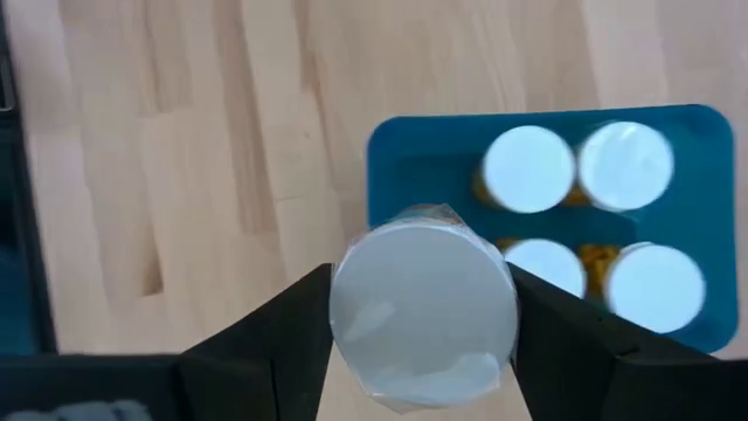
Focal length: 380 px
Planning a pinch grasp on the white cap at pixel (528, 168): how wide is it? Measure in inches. Approximately 1.8 in.
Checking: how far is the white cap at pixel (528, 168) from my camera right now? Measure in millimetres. It's roughly 191 mm from the lens.
